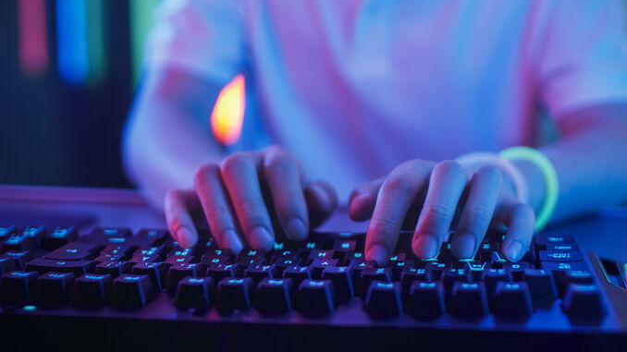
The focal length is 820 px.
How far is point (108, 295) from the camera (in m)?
0.40
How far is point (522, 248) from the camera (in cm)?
43.7
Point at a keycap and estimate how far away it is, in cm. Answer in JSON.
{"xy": [60, 266], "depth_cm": 41.8}
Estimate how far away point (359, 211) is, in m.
0.49
